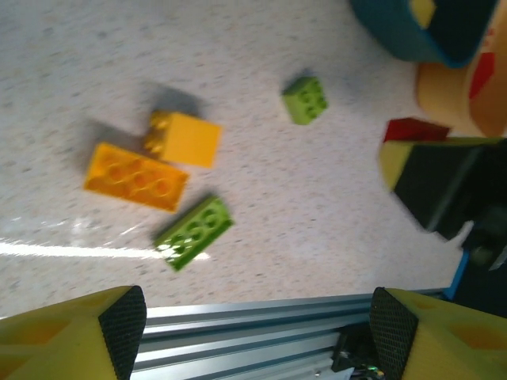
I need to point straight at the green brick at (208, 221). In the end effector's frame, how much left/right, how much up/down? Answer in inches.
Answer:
Left 1.6 in; down 2.7 in.
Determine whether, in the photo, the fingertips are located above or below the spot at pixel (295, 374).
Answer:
Above.
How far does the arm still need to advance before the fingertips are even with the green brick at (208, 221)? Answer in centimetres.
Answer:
Approximately 14.9 cm.
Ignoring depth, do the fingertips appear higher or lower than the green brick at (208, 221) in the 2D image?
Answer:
Lower.
